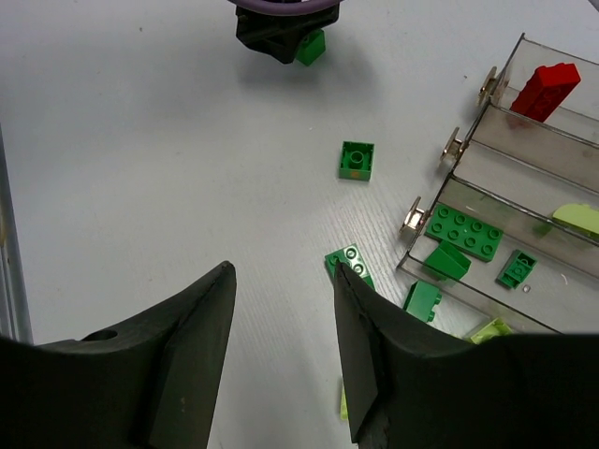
If a pointer moved straight across the picture from right to left, would it pass the red lego at (549, 84) before the square dark green lego at (357, 153)?
Yes

Of the right or left border of the picture, which does the red lego at (549, 84) sit nearer to?
Right

